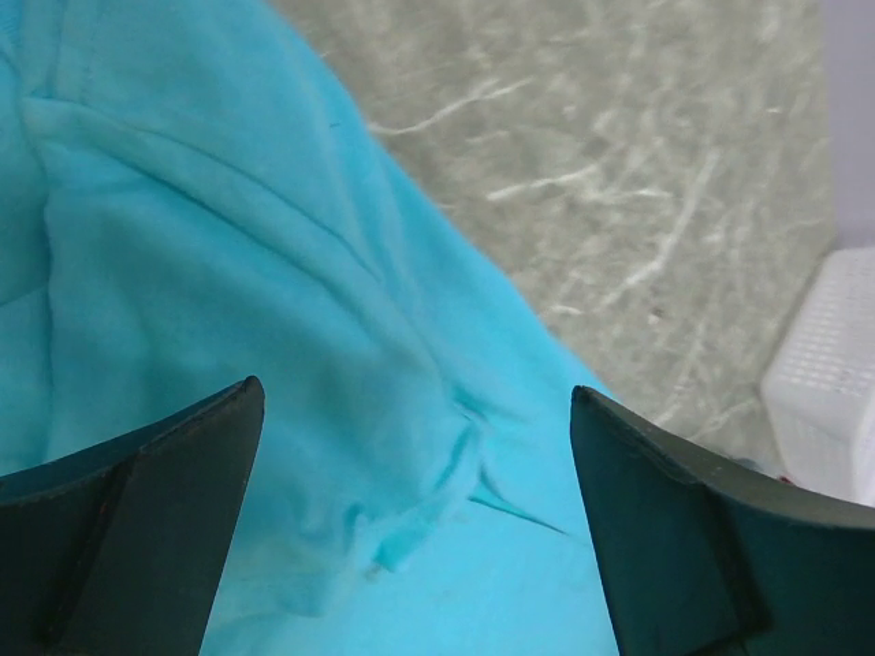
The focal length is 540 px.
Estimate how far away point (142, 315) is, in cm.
15.5
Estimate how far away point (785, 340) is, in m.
0.582
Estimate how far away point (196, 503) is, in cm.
11.0
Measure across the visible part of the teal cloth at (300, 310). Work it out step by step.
True span ≈ 21.2 cm
Edges: (300, 38), (300, 615)
Span in pixels = 615 - 38 = 577 px
